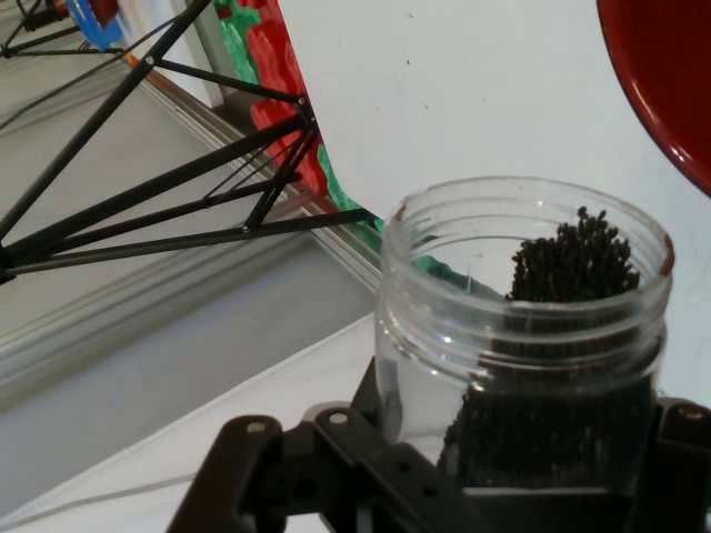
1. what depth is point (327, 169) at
About 38.6 in.
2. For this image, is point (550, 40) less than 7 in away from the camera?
No.
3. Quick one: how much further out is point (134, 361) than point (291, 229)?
About 7.2 in.
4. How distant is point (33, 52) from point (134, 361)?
About 95.9 in.
